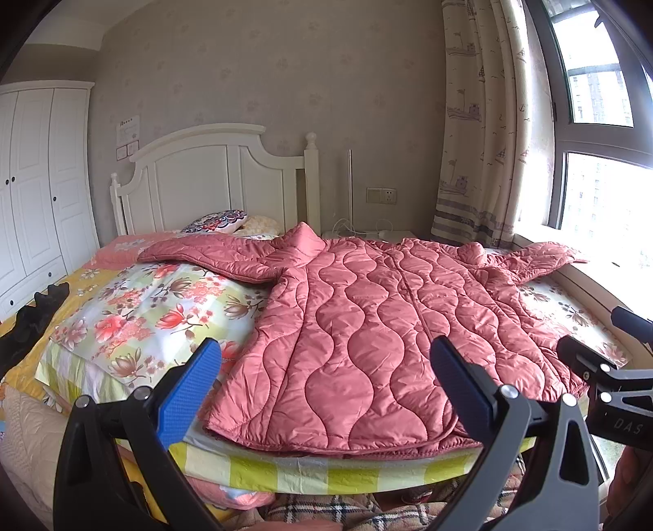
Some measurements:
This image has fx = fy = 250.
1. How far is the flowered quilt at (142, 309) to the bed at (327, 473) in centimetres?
39.4 cm
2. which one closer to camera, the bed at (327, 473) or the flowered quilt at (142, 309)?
The bed
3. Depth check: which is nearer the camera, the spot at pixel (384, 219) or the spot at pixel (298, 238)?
The spot at pixel (298, 238)
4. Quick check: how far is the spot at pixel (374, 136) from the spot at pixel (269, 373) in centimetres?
128.4 cm
